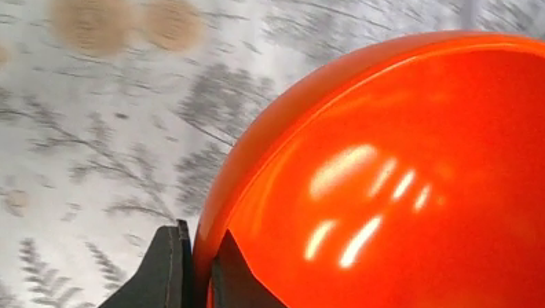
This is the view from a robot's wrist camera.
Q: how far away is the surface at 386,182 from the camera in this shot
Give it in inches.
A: Roughly 6.7 inches
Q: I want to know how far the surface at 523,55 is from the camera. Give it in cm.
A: Roughly 13.4 centimetres
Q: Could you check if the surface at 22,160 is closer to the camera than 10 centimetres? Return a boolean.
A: False
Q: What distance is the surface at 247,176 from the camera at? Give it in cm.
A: Roughly 11.4 centimetres
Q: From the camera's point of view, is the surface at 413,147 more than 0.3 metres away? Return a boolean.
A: False
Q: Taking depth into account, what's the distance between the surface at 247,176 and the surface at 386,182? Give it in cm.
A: Roughly 6.8 centimetres
